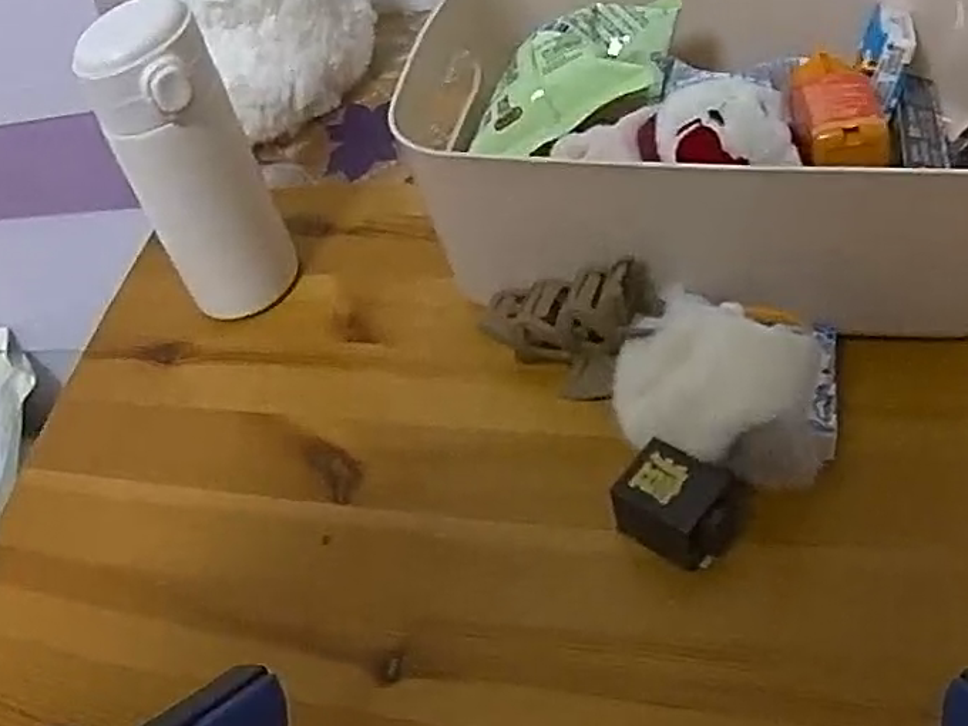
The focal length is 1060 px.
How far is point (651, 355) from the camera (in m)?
0.44
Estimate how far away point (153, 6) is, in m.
0.42
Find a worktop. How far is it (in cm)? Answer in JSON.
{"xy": [494, 715], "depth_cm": 40.5}
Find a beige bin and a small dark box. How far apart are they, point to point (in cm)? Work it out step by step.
Beige bin: at (723, 245), depth ≈ 43.3 cm
Small dark box: at (676, 504), depth ≈ 41.2 cm
Offset across the image ≈ 10.8 cm
Depth offset = 43.3 − 41.2 = 2.1 cm
Distance = √(offset across the image² + depth offset²) = √(10.8² + 2.1²) = 11.0 cm
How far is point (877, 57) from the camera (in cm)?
51.5
